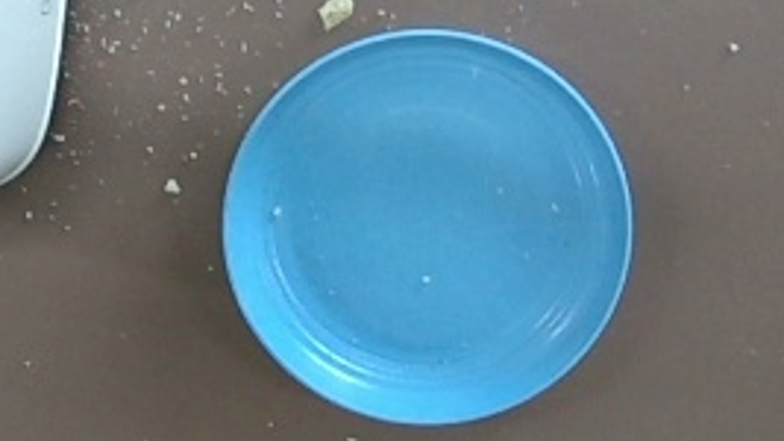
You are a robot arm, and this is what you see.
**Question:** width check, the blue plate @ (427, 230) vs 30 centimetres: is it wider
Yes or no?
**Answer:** no

